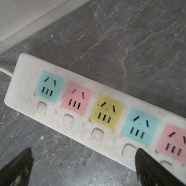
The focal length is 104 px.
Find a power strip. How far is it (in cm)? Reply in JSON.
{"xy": [83, 119], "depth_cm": 14.0}
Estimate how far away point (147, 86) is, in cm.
15.2
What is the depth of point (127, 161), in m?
0.130
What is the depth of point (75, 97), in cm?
14.2
